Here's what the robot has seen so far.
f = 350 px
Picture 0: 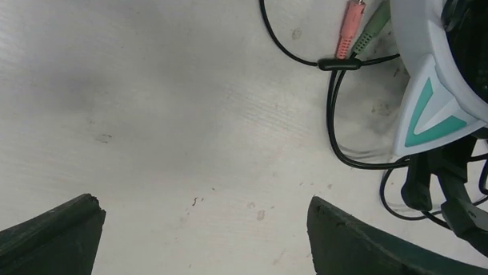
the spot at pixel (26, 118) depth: 17.2 cm.
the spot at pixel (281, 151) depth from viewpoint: 25.3 cm.
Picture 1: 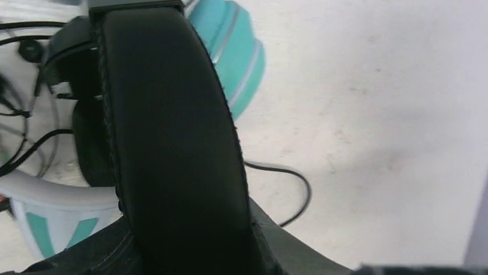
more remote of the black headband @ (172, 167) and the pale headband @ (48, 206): The pale headband.
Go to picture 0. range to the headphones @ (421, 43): 18.0 cm.
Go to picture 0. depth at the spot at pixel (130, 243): 24.5 cm.
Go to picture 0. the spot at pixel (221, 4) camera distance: 18.3 cm.
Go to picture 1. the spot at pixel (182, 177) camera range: 9.5 cm.
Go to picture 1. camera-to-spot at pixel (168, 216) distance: 9.2 cm.
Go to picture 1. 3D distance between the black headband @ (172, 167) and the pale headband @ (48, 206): 16.8 cm.
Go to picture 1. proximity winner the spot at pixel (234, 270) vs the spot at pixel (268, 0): The spot at pixel (234, 270).
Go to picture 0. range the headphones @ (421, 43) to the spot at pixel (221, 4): 10.1 cm.
